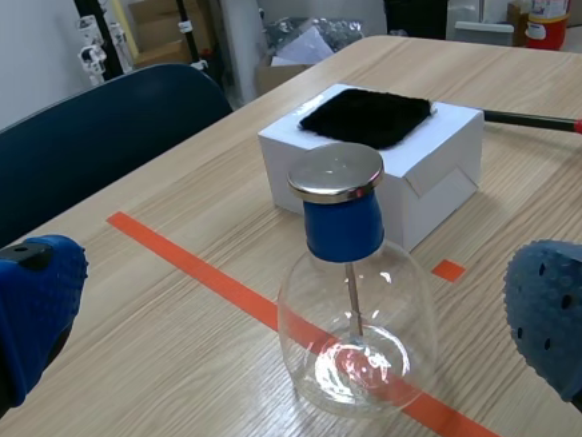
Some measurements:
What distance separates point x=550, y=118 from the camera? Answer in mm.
524 mm.
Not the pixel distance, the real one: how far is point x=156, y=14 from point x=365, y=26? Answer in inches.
37.9 in.
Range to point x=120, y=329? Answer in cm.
41.0 cm.
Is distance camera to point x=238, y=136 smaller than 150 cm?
Yep.
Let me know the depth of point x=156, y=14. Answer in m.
2.423 m.
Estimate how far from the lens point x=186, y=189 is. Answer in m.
0.577 m.
